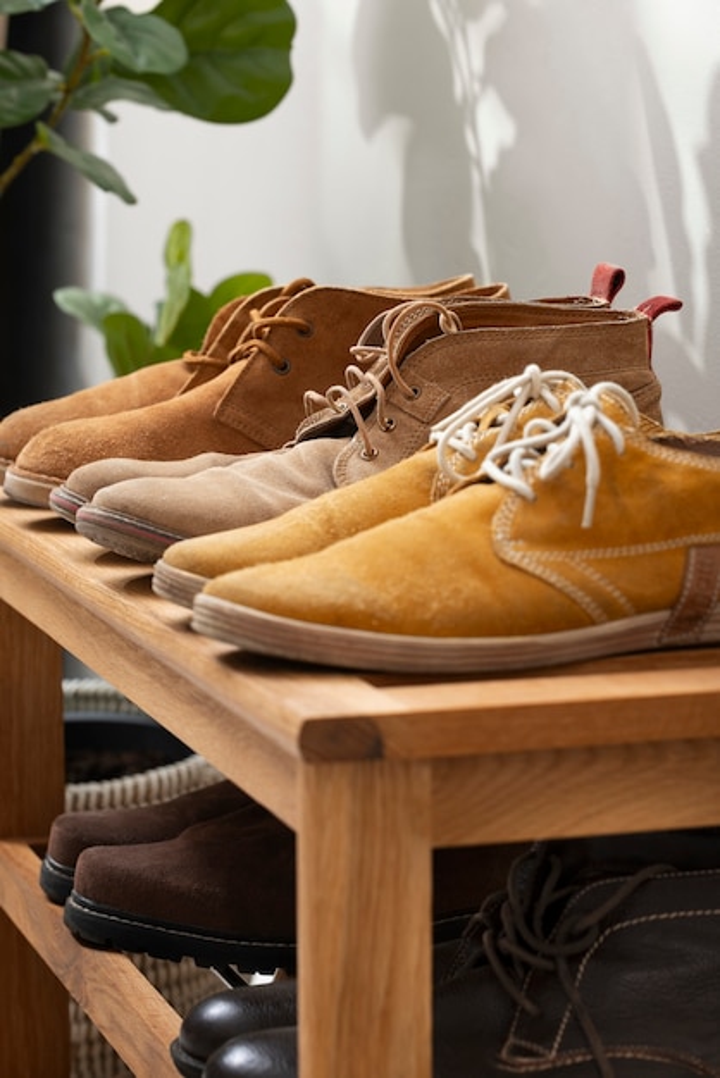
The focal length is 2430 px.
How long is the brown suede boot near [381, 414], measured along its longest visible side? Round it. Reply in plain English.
Probably 0.28m.
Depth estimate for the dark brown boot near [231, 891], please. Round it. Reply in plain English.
1.20m.
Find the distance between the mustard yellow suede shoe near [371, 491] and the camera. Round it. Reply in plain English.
That's 1.04m.
